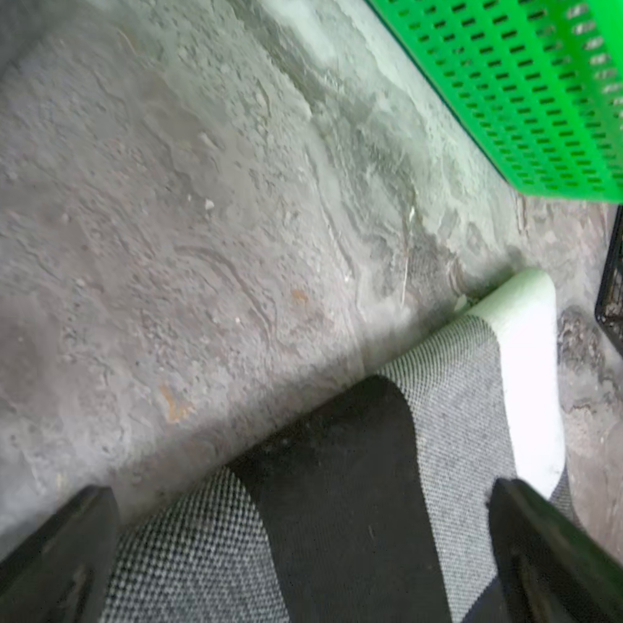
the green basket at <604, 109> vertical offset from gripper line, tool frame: 63 mm up
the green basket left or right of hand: Right
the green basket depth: 168 mm
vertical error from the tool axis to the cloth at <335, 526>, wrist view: 64 mm down
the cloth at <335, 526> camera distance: 154 mm
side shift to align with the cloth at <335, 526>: 12 mm right
